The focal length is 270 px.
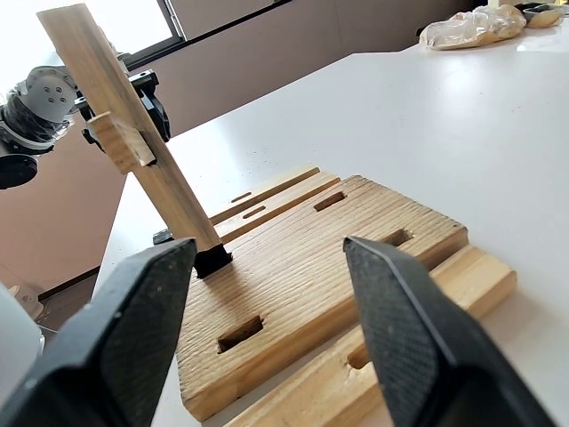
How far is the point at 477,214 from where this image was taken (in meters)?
0.231

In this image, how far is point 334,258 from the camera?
8.18 inches

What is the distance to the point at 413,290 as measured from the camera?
6.4 cm

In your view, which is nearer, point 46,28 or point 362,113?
point 46,28

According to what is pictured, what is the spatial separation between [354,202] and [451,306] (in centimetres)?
20.2

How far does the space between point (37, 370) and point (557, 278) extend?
10.00 inches

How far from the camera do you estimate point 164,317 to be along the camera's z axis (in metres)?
0.077

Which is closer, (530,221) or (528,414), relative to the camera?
(528,414)

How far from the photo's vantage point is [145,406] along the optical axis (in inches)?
2.58

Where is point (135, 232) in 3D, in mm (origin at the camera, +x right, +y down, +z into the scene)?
(-223, 6, 421)

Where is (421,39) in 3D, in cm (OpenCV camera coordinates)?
(33.8, -44.8, 63.9)

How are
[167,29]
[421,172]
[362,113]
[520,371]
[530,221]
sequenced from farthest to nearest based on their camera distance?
[167,29], [362,113], [421,172], [530,221], [520,371]

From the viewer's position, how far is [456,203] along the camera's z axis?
0.249m

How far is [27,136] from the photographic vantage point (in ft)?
1.066

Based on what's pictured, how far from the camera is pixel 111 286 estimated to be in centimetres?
6.6

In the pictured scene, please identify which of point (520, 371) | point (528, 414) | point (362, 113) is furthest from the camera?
point (362, 113)

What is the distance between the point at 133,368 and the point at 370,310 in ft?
0.212

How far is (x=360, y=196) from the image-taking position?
0.849 ft

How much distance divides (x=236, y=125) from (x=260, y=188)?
387mm

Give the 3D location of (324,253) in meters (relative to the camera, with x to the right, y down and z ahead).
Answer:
(0.036, 0.020, 0.215)

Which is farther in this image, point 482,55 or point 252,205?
point 482,55

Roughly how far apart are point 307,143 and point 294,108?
0.677ft
